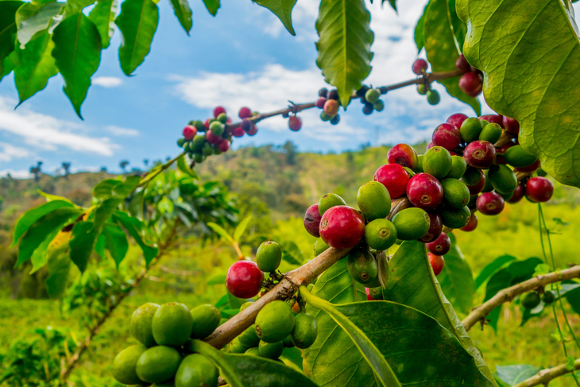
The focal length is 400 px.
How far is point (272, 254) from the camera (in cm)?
15.4
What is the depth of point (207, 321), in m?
0.14
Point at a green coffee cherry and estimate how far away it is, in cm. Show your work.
Pixel: (158, 364)
Opposite edges: (137, 373), (179, 354)
Size in pixels = sqrt((179 - 137)^2 + (373 - 354)^2) = 46 px
Physical size: about 1.4 cm
Depth = focal length * physical size / size in pixels = 400 * 1.4 / 46 = 12.2 cm
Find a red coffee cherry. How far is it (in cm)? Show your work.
Pixel: (342, 226)
Opposite edges: (320, 232), (364, 222)
Size in pixels = sqrt((364 - 320)^2 + (232 - 222)^2) = 45 px
Physical size: about 1.6 cm
Depth = focal length * physical size / size in pixels = 400 * 1.6 / 45 = 14.2 cm
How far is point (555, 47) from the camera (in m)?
0.14
